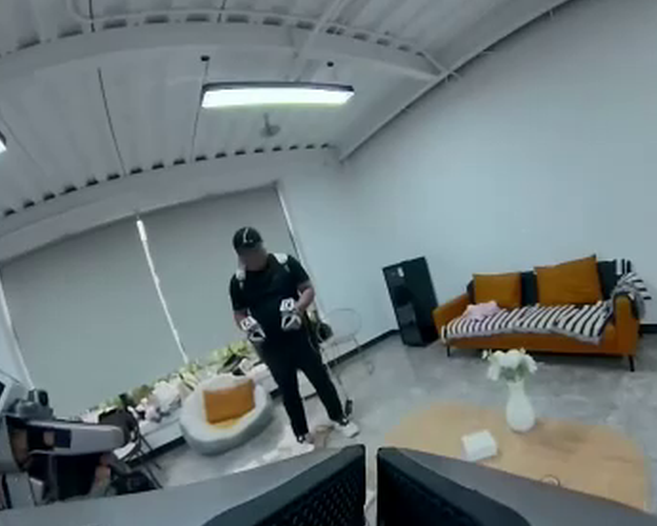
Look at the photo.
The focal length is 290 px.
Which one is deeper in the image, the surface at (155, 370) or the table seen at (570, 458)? surface at (155, 370)
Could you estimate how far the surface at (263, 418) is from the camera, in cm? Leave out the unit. 251.2
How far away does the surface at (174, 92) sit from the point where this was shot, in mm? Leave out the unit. 2024
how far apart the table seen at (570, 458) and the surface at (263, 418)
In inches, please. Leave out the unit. 100.6
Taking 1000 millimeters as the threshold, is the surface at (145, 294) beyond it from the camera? Yep.
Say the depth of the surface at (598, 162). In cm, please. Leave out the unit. 161.0
